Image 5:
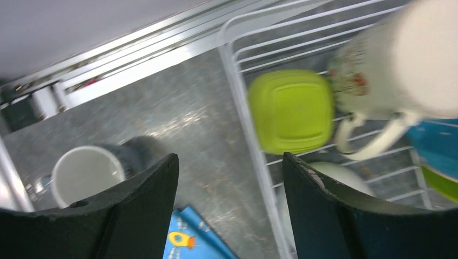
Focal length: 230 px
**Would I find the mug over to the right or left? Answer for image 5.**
Right

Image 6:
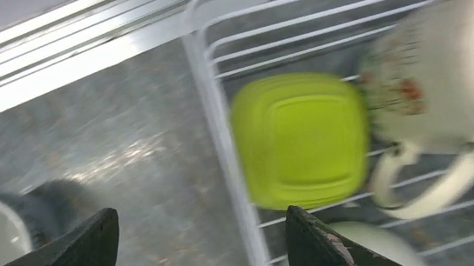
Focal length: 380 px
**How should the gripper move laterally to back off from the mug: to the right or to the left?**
Left

